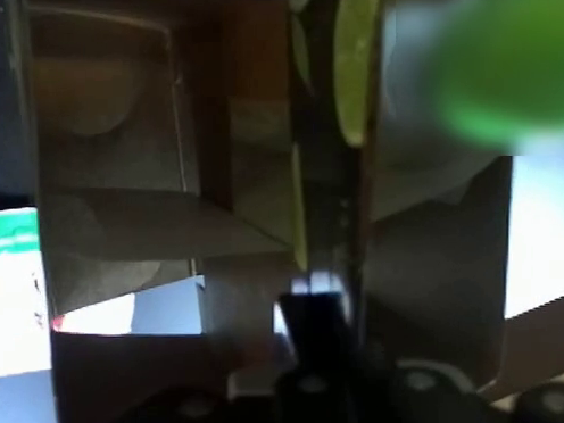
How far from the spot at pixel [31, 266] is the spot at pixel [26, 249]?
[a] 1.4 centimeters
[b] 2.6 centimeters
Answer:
a
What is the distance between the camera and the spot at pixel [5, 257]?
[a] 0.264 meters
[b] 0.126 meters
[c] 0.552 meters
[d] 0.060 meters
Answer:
c
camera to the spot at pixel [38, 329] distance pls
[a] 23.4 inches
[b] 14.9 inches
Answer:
a
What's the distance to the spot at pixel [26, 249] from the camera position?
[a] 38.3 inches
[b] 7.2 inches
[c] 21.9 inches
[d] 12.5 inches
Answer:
c
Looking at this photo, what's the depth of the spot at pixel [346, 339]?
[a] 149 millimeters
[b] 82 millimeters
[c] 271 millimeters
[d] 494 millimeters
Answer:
a
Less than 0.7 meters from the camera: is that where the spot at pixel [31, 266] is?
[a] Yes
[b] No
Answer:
a
